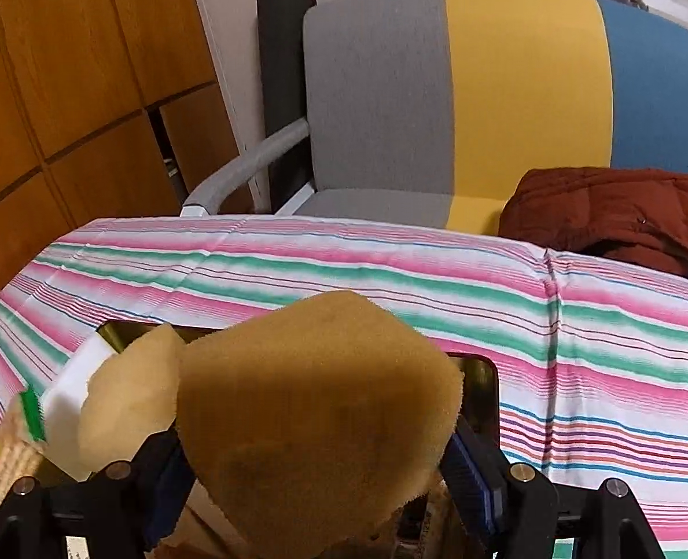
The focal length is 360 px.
Of the container at (480, 395) and the surface at (15, 331), is the latter farther from the camera? Return a boolean.

true

Quick one: the surface at (59, 380) nearer the lens than the striped cloth at (379, 267)? Return a boolean.

true

how far is it the container at (480, 395) to the surface at (240, 334)

11.4 centimetres

camera distance: the surface at (286, 437) less than the surface at (128, 388)? Return a boolean.

true

Distance from the tan sponge at (315, 418) to the surface at (41, 181)?

96.1 centimetres

Tell me how far into the scene the tan sponge at (315, 418) sits, measured from the camera.

8.0 centimetres

How far away from the viewer does the surface at (240, 334) sit?

9.4 centimetres

